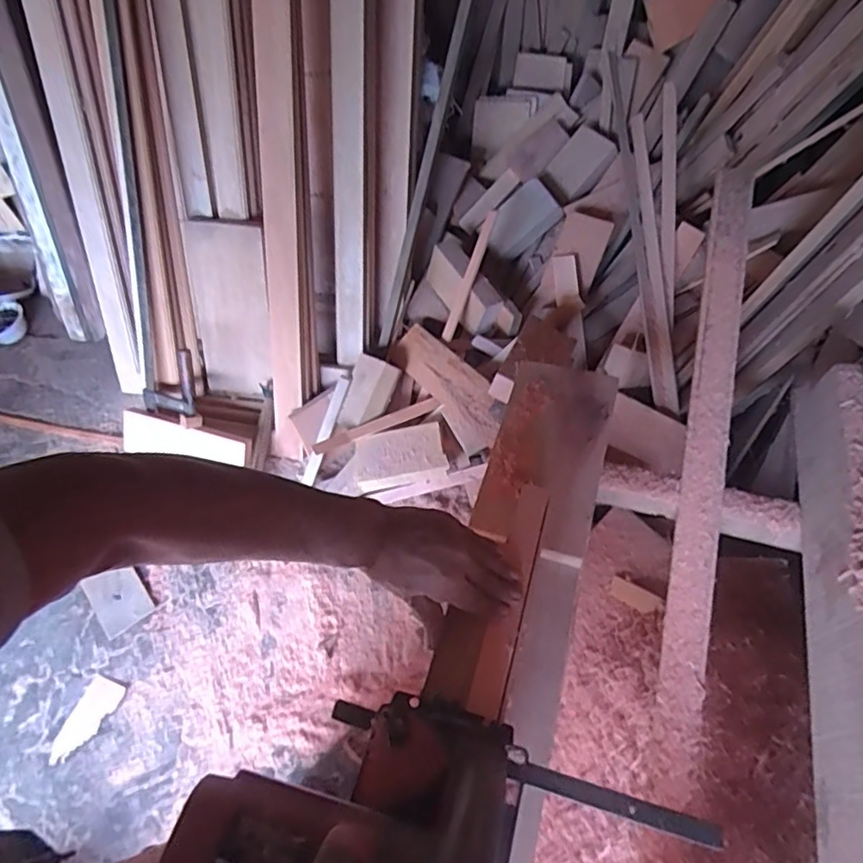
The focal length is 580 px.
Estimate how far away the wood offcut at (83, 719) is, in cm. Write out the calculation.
Edges: (108, 677), (53, 765)
Actual size ≈ 21.2 cm
Size in pixels = √((108 - 53)² + (765 - 677)²) = 104 px
Distance = focal length × actual size / size in pixels = 580 × 21.2 / 104 = 118.2 cm
